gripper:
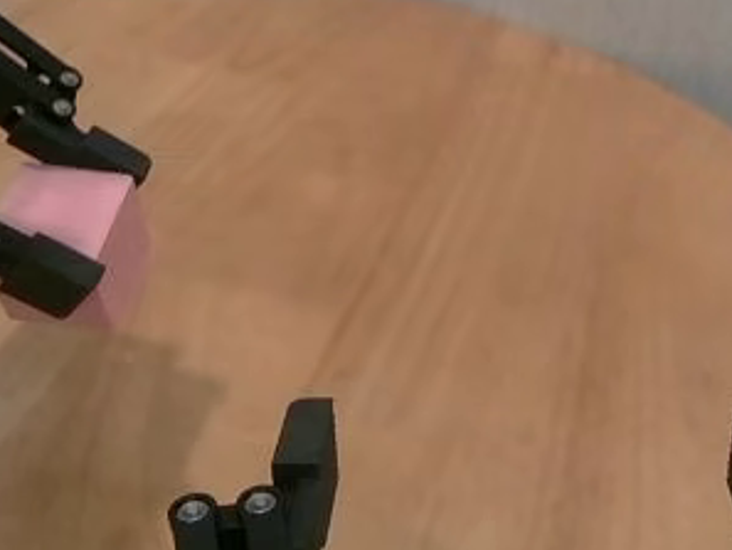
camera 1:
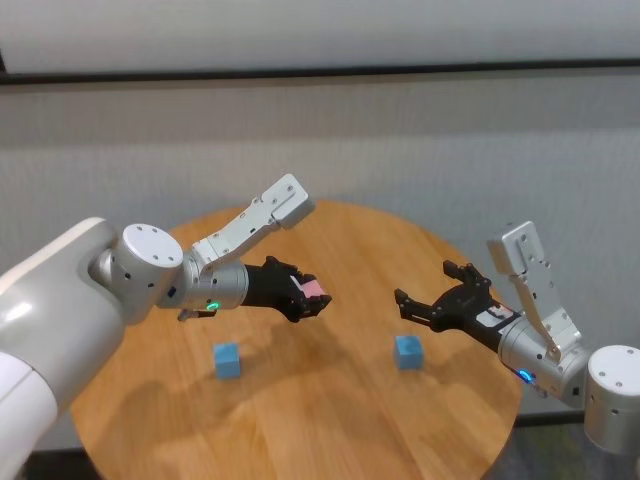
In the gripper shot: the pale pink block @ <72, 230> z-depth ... 24.7 centimetres.
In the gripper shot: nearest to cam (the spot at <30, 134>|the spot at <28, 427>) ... The spot at <30, 134>.
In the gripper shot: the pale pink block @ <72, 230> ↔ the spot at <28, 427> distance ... 8.9 centimetres.
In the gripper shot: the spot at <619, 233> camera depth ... 38.2 centimetres.
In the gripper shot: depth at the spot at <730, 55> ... 44.9 centimetres.
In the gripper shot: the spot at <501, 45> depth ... 49.2 centimetres.
